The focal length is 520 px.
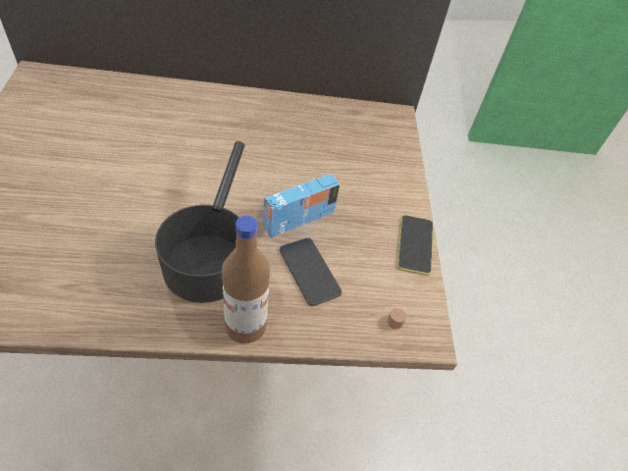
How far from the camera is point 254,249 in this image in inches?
31.15

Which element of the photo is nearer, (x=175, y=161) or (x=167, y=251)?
(x=167, y=251)

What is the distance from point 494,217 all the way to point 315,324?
150.2 cm

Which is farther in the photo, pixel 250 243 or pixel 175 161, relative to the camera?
pixel 175 161

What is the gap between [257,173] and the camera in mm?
1243

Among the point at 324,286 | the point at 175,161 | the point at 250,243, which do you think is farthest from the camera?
the point at 175,161

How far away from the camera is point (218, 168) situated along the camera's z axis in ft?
4.064

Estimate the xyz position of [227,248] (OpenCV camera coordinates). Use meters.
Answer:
(-0.179, 0.028, 1.092)

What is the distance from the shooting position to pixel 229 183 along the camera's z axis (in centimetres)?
107.2

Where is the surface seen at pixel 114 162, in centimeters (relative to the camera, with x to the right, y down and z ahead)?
(-45.1, -16.6, 121.5)

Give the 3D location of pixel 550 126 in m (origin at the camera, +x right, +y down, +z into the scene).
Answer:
(1.162, -0.538, 2.471)

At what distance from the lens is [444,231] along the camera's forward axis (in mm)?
2172

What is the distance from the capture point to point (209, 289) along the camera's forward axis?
977 millimetres

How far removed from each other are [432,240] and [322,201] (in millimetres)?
265

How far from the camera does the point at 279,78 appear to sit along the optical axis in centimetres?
141.8

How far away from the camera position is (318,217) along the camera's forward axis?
116.9 cm

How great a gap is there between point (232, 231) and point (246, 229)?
33.3 centimetres

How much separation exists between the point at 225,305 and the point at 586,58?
205.2 centimetres

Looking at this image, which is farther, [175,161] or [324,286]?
[175,161]

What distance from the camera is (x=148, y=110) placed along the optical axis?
4.390 ft

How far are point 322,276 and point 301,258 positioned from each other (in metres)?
0.060

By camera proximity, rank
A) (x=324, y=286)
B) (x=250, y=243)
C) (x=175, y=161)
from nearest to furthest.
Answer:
(x=250, y=243) < (x=324, y=286) < (x=175, y=161)

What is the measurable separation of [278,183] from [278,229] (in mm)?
159
